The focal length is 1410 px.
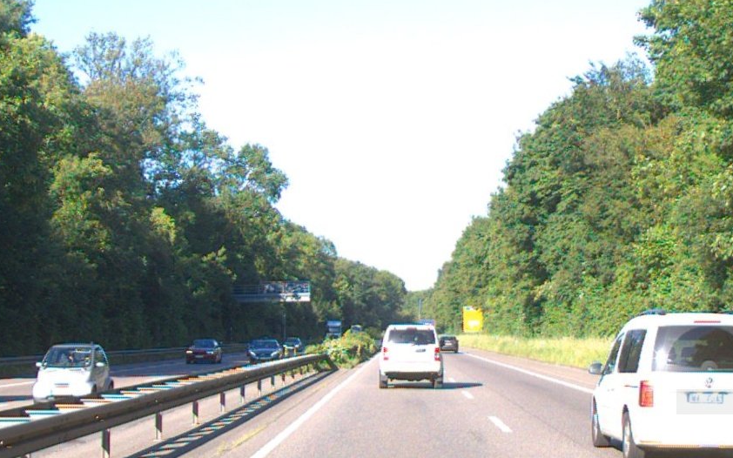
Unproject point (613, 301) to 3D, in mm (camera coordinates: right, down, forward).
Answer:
(13535, 3798, 76547)

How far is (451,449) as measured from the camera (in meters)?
19.1

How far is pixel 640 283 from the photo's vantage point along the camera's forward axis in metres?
77.5

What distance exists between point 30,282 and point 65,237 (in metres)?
13.4

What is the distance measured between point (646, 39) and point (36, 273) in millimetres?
30578

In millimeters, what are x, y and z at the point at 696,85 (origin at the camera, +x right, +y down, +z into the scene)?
(9256, -3807, 39246)

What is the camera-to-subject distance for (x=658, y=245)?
64591mm

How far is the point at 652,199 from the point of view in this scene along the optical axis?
78265 millimetres

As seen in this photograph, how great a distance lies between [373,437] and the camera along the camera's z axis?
2110cm

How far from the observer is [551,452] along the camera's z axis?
60.8 feet

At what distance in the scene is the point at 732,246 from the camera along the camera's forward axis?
4571cm

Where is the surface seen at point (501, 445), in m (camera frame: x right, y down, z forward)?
(1.92, 2.93, 19.76)

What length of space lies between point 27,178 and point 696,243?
24845 millimetres

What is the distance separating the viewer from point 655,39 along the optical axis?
6750 centimetres

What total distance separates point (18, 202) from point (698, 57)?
90.0ft

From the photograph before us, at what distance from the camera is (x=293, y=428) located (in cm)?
2295

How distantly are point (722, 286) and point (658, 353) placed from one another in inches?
1530
